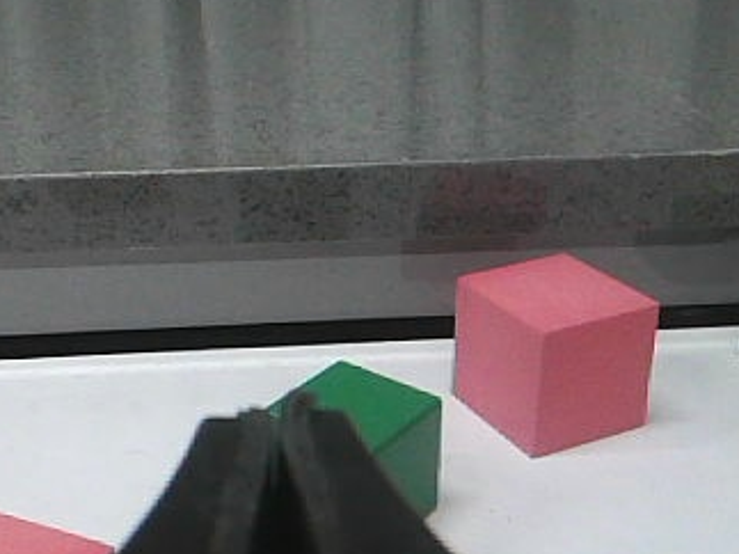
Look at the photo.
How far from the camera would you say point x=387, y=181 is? Estimated at 535 mm.
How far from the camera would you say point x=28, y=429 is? Estimated at 492 mm.
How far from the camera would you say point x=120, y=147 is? Estimated at 549 mm.
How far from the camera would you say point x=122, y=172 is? Estimated at 515 mm.
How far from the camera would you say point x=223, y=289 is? Estimated at 560 mm.
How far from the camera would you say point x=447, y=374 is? Estimated at 548 mm.
